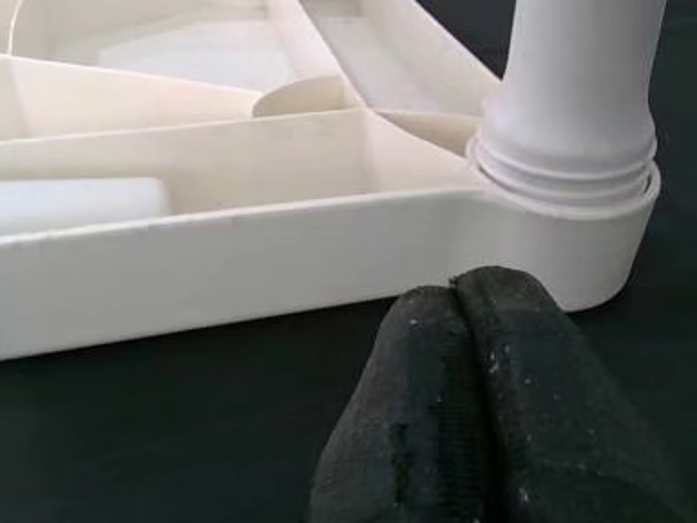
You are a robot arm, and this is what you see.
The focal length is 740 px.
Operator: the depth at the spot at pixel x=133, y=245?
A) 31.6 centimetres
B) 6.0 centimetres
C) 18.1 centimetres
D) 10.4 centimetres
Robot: C
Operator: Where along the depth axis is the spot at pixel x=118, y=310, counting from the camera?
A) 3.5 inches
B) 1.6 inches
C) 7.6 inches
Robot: C
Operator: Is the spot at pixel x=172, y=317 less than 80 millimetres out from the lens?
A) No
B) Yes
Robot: A
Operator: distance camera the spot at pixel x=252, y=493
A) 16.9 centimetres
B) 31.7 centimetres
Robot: A
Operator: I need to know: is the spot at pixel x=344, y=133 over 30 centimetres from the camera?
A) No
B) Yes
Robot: A
